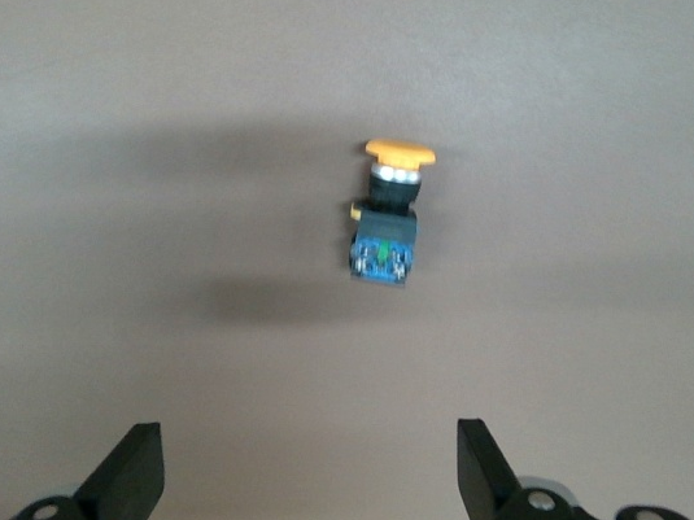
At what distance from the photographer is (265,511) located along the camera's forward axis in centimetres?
37.1

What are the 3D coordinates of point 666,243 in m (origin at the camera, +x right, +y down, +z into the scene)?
(0.195, -0.010, 0.306)

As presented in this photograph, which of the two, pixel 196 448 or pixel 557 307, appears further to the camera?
pixel 196 448

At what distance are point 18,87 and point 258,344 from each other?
21.2cm

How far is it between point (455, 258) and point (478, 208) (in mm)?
34

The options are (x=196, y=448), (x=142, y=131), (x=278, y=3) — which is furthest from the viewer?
(x=196, y=448)

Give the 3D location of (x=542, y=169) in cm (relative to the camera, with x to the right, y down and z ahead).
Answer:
(11.6, -5.4, 29.6)

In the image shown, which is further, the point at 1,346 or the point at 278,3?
the point at 1,346

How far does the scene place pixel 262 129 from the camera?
0.963ft

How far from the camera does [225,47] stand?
0.281m

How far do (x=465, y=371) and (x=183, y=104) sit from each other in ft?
0.800

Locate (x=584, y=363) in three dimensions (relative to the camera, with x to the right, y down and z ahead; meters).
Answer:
(0.156, 0.068, 0.331)

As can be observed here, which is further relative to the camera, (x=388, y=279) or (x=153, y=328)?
(x=153, y=328)

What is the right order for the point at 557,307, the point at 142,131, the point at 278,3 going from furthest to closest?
the point at 557,307 > the point at 142,131 > the point at 278,3

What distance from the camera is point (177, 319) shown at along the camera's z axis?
1.081 ft

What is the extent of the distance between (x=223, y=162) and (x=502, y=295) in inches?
7.53

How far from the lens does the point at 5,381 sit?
1.135 feet

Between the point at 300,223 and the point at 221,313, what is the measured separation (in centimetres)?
8.0

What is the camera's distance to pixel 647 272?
31.2cm

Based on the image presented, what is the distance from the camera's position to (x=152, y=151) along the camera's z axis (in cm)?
29.9

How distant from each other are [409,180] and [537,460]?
0.223 meters

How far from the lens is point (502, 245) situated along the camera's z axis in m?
0.310

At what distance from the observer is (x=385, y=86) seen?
0.285 m
